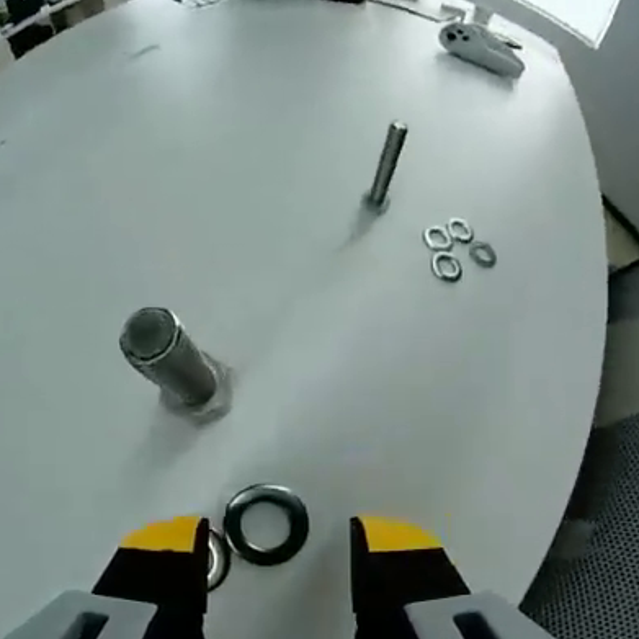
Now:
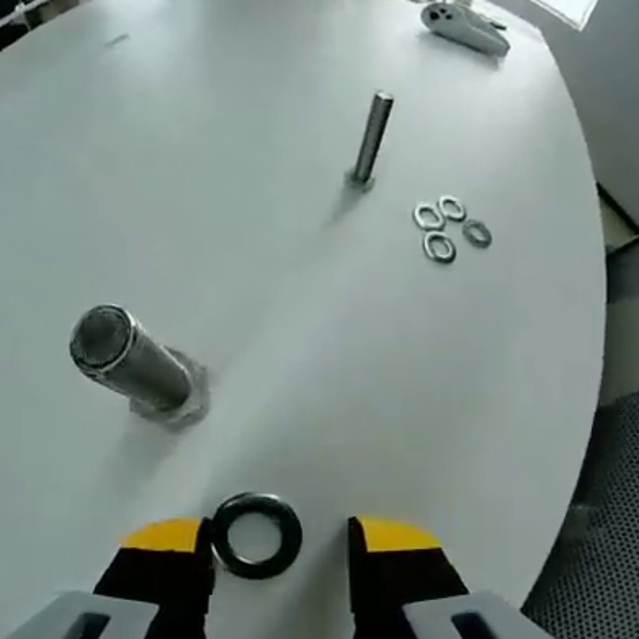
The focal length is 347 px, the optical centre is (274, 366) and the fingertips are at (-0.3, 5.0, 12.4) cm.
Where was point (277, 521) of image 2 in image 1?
[287, 511]
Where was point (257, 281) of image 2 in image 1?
[278, 293]
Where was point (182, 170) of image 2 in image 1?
[209, 184]
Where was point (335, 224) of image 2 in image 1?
[352, 244]
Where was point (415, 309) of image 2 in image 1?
[423, 324]
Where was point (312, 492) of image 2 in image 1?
[322, 487]
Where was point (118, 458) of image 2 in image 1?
[141, 450]
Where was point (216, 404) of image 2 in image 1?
[238, 403]
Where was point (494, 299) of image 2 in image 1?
[497, 317]
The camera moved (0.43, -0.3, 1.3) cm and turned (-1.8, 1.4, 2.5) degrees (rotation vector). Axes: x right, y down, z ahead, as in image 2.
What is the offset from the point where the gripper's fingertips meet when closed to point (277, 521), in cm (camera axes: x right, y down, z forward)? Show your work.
Same point in image 1: (287, 511)
Lens distortion: small
Without the rotation = (287, 511) rotated by (1.8, -1.4, -2.5) degrees = (284, 498)
Disparity in y = 498 - 521 = -23 px
Pixels from centre = 498 - 366 = 132 px
Depth = (focal length · move down - pixels from centre · move ahead) / disparity = (347 · (-0.3) - 132 · 1.3) / (-23) = (-104.1 - 171.6) / (-23) = -275.7 / (-23) = 12.0 cm
Right of the camera ≈ 0.1 cm
Down from the camera ≈ 5.8 cm
From the fingertips = (right, down, depth) - fingertips = (0.1, 5.8, 12.0) - (-0.3, 5.0, 12.4) = (0.4, 0.8, -0.4) cm
Between the fingers? yes
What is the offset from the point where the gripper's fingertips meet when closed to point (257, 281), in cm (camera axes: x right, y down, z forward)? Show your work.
Same point in image 1: (278, 293)
Lens distortion: small
Without the rotation = (278, 293) rotated by (1.8, -1.4, -2.5) degrees = (266, 282)
Disparity in x = 266 - 257 = 9 px, too small to triangulate
Estimated depth ≈ 15.4 cm
Right of the camera = (x - centre x) · depth / focal length = (257 - 274) · 15.4 / 347 = -0.8 cm
Down from the camera = (y - centre y) · depth / focal length = (281 - 366) · 15.4 / 347 = -3.8 cm
From the fingertips = (right, down, depth) - fingertips = (-0.8, -3.8, 15.4) - (-0.3, 5.0, 12.4) = (-0.5, -8.8, 3.0) cm
Between the fingers? no
